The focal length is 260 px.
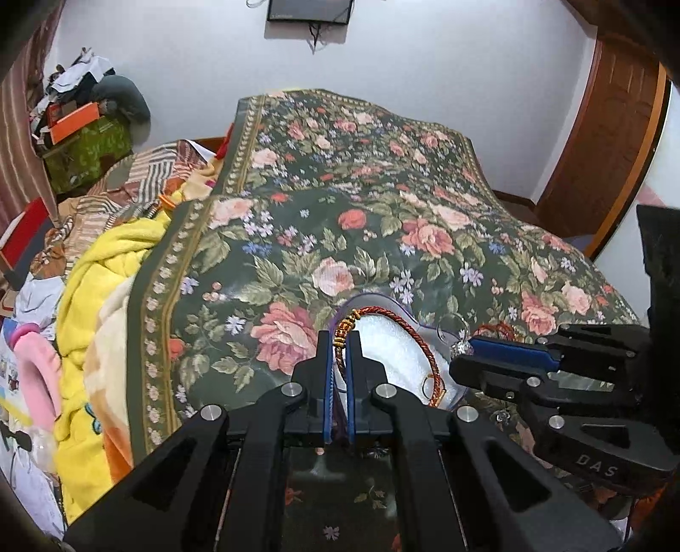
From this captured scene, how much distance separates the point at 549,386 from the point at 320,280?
184mm

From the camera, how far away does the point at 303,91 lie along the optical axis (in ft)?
2.010

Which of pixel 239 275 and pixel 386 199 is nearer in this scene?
pixel 239 275

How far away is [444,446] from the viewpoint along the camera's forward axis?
64mm

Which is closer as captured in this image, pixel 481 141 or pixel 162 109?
pixel 162 109

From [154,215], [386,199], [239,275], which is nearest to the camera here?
[239,275]

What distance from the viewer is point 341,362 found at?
0.459 feet

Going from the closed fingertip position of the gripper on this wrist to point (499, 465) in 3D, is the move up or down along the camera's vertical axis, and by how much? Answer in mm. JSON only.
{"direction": "down", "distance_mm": 17}

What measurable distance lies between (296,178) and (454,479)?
0.490m

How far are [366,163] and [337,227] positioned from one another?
31.9 cm

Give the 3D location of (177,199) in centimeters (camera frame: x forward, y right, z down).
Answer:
(43.0, -32.6, -14.7)

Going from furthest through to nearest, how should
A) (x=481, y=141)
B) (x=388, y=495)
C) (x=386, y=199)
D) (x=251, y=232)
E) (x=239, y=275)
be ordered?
1. (x=481, y=141)
2. (x=386, y=199)
3. (x=251, y=232)
4. (x=239, y=275)
5. (x=388, y=495)

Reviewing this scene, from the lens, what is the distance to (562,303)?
23.0 centimetres

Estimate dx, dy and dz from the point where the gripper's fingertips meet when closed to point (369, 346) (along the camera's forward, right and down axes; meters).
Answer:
(0.035, 0.018, 0.013)

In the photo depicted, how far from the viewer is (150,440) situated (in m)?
0.132

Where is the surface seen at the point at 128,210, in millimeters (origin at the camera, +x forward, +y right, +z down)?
(521, -578, -172)

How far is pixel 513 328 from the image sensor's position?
22.4cm

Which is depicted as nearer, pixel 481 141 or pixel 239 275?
pixel 239 275

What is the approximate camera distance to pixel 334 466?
0.125 meters

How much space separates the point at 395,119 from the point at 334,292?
69.2 centimetres

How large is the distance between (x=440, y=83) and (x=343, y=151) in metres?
1.195

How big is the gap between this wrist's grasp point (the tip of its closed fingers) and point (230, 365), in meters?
0.086

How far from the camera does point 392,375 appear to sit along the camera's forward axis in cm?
15.4

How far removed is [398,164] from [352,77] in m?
1.050

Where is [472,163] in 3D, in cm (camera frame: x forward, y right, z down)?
(73.2, 43.2, -36.6)

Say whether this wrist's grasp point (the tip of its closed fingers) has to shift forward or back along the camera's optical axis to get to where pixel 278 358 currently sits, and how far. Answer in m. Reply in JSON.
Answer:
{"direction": "forward", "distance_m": 0.039}

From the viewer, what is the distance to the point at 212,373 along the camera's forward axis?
0.505 feet
